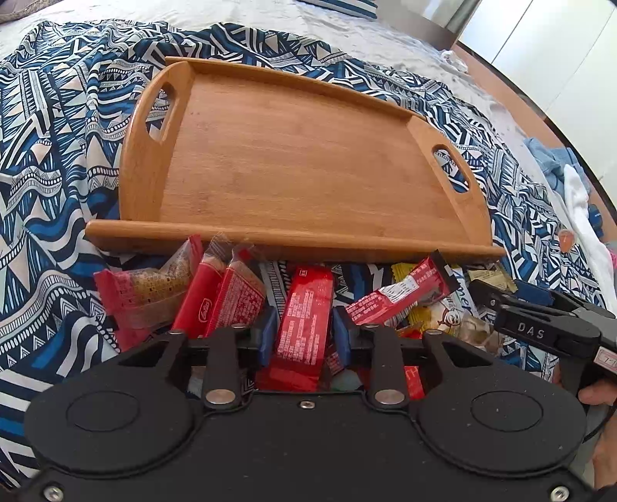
The distance from the camera to pixel (129, 357) is 0.071 m.
The depth at pixel (297, 316) is 0.138 m.
The distance separating pixel (338, 258) and pixel (129, 357) is roughly 0.151 m.
The front-to-back separation from pixel (472, 375) back to pixel (256, 143) is 0.181 m.
The camera's distance to pixel (512, 219) comes out to 0.349 m.
